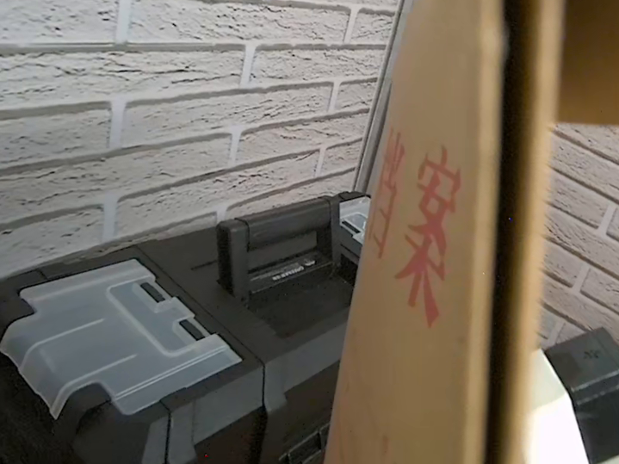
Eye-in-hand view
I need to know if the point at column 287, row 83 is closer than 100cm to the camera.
Yes.
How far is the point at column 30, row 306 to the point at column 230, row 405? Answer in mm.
Approx. 143mm.
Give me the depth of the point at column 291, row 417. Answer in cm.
Approx. 44.4cm.
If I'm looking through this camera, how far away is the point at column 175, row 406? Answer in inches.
Approx. 15.3in.
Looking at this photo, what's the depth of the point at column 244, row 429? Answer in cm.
Approx. 41.4cm.
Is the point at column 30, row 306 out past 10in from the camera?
Yes.
